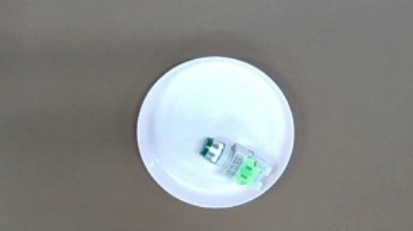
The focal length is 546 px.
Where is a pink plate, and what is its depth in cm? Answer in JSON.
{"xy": [184, 115], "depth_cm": 64.8}
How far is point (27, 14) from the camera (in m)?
0.64
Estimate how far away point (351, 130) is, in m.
0.65
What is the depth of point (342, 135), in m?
0.65
